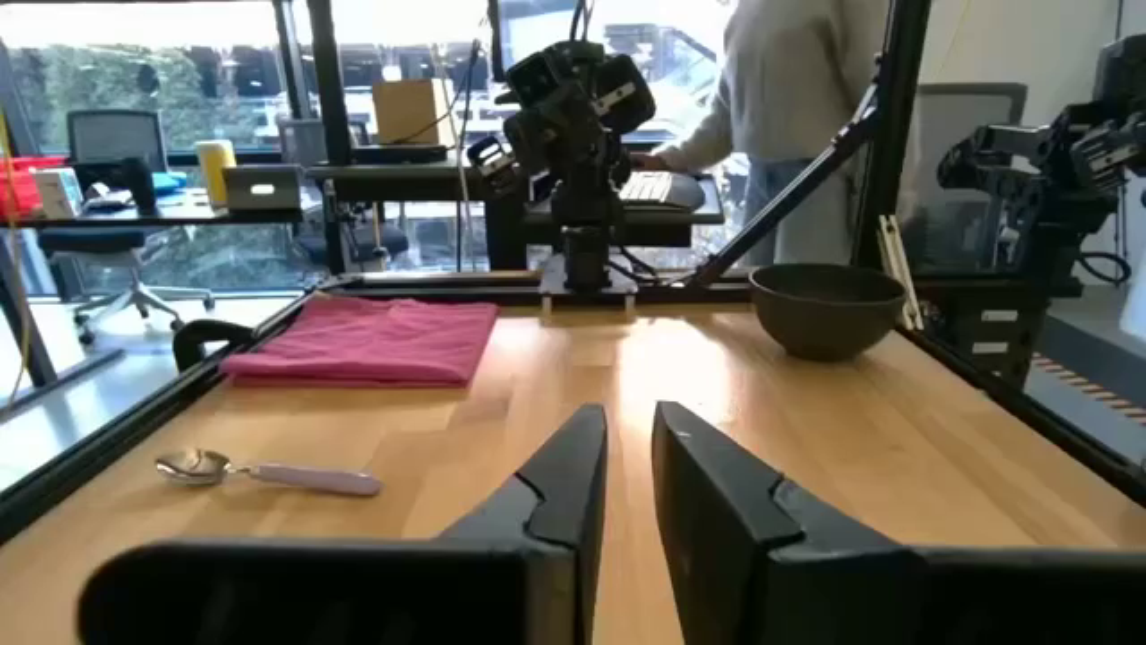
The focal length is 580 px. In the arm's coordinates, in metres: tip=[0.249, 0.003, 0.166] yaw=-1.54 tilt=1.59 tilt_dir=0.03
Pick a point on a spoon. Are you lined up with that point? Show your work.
Spoon: at (192, 466)
Going straight down, the gripper lands: below the picture
Gap right in the picture ~ -0.290 m
Gap up in the picture ~ 0.259 m
Picture right, in the arm's axes = (cos(yaw), sin(yaw)) = (cos(-1.54), sin(-1.54)) = (0.031, -1.000)
Picture up, in the arm's axes = (-sin(yaw), cos(yaw)) = (1.000, 0.031)
Move = gap right * picture right + gap up * picture up = -0.290 * (0.031, -1.000) + 0.259 * (1.000, 0.031) = (0.250, 0.298) m
Goal = tip + move = (0.249, 0.003) + (0.250, 0.298) = (0.499, 0.301) m
Length of the move = sqrt(0.250**2 + 0.298**2) = 0.389 m
Lined up (within 0.02 m)? 0.389 >= 0.02, so no
